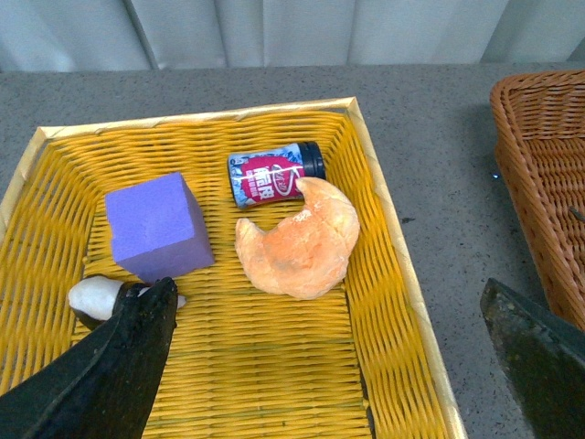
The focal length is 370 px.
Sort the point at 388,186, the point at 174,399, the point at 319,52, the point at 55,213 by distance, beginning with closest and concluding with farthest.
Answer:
the point at 174,399
the point at 55,213
the point at 388,186
the point at 319,52

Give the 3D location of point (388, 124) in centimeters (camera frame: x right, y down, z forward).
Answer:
(10.4, -10.8, 39.3)

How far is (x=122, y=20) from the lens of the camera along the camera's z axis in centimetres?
37.8

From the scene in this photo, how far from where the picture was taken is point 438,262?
12.48 inches

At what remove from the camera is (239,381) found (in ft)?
0.87

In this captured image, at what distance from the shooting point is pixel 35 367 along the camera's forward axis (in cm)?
25.0

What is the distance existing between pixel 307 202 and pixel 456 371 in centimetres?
17.0

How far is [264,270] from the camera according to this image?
26.4 cm

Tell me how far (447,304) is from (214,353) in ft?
0.63

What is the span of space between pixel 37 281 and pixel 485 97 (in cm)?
47.7

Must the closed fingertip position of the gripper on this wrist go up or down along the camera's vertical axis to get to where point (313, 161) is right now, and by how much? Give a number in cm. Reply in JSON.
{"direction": "up", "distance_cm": 7.0}

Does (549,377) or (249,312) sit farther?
(249,312)

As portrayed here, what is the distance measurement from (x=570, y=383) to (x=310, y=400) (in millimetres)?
214

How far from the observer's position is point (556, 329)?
3.07 inches

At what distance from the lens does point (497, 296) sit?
0.09 m

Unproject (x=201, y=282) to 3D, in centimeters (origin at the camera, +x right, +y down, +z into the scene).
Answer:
(-7.5, 4.7, 30.1)

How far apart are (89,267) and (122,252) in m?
0.09

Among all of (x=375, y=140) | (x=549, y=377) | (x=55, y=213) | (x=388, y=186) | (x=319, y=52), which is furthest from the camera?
(x=319, y=52)

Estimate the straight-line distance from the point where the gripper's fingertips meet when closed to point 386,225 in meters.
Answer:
0.17

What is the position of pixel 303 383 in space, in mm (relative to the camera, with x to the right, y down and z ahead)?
(9, 116, 266)

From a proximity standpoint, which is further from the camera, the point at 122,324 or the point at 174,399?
the point at 174,399

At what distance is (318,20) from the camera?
0.38m

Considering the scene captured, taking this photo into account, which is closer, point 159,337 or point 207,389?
point 159,337

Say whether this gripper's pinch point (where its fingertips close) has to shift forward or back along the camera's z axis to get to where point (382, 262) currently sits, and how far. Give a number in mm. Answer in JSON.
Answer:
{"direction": "forward", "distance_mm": 160}

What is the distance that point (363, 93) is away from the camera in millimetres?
415

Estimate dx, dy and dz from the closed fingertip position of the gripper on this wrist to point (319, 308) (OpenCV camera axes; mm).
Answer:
(12, 48, 190)

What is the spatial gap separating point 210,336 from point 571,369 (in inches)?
9.76
